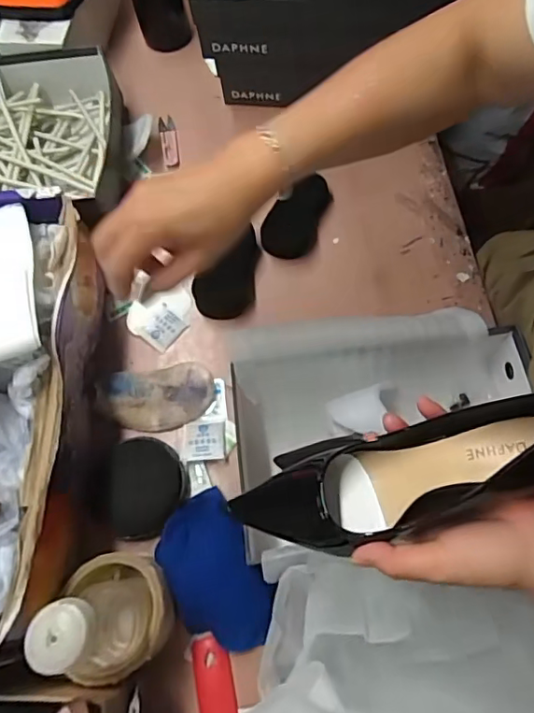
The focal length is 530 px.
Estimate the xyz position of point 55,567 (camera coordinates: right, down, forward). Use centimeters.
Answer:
(-17.1, 16.8, 49.6)

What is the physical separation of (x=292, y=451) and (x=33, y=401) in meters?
0.250

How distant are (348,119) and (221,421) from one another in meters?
0.360

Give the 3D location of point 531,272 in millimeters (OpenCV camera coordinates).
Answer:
(304, -97, 577)

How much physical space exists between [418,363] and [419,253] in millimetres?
186

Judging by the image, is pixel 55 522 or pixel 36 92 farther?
pixel 36 92

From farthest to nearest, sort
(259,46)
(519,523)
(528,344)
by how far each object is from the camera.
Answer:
(259,46) > (528,344) > (519,523)

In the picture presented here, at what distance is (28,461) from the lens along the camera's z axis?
47.1cm

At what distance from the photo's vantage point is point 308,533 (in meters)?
0.391

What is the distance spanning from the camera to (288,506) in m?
0.404

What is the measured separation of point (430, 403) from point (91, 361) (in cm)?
38.7

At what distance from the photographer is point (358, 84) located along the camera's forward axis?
0.352 metres

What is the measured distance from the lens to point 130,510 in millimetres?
632

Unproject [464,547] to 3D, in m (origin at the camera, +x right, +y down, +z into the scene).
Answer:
(0.123, 0.114, 0.341)

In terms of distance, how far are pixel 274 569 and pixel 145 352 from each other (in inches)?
11.37

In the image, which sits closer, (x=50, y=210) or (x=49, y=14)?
(x=50, y=210)

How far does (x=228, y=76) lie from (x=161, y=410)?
0.460 meters

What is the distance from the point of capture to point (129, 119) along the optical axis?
2.523 feet

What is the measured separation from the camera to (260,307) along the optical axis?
65.2cm

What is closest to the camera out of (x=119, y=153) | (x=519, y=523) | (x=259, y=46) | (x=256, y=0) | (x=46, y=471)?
(x=519, y=523)

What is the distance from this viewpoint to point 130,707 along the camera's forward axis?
458 millimetres

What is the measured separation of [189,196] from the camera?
35.2cm

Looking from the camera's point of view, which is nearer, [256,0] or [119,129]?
[256,0]
